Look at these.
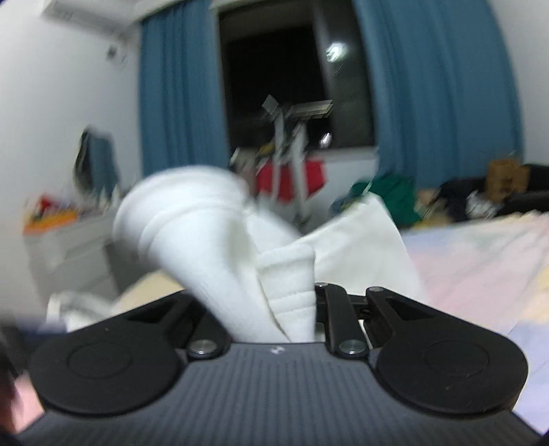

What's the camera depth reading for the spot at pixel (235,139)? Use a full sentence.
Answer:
From the viewpoint of this photo, the spot at pixel (235,139) is 2.20 m away.
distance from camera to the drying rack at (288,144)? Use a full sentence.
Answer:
The estimated depth of the drying rack at (288,144) from the camera is 1.28 m.
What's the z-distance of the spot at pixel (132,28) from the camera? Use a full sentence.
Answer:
The distance between the lens and the spot at pixel (132,28) is 1.72 m.
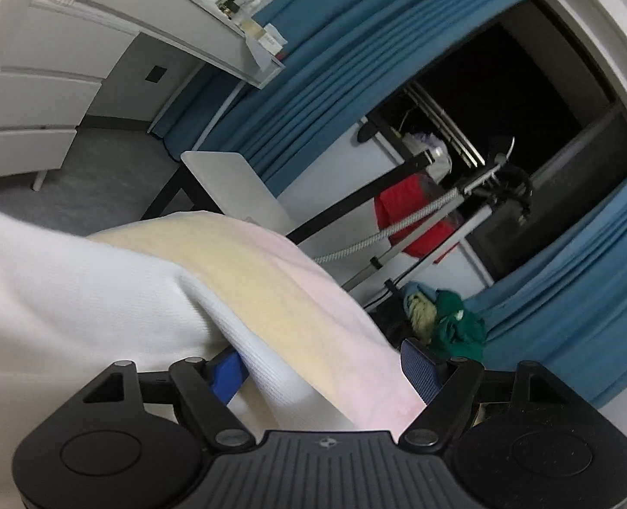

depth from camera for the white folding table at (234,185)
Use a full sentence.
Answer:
The camera is separated from the white folding table at (234,185) by 1.02 m.
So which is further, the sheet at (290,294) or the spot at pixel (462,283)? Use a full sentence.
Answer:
In terms of distance to the camera, between the sheet at (290,294) and the spot at pixel (462,283) the larger belongs to the spot at pixel (462,283).
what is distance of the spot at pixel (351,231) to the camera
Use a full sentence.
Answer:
The spot at pixel (351,231) lies at roughly 1.51 m from the camera.
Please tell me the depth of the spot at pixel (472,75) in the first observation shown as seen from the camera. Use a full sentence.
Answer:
In camera coordinates, the spot at pixel (472,75) in the first observation shown has a depth of 1.32 m.
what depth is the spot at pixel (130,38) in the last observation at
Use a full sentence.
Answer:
From the lens, the spot at pixel (130,38) in the last observation is about 0.63 m away.
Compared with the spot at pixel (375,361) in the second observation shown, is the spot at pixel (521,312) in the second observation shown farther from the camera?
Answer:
Yep
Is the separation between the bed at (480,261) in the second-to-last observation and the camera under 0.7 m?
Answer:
Yep
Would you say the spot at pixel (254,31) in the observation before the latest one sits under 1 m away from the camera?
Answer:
Nope
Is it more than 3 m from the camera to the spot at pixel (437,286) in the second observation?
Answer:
Nope
